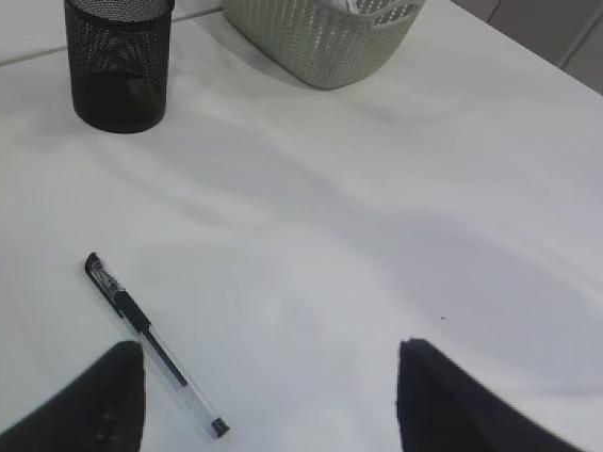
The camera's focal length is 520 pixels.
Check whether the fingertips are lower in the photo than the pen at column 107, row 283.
Yes.
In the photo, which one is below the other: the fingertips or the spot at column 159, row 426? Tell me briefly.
The spot at column 159, row 426 appears below the fingertips in the photo.
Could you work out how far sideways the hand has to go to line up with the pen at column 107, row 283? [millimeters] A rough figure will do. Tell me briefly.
Something like 108 millimeters to the left.
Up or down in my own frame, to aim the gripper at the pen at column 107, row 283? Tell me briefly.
It's down.
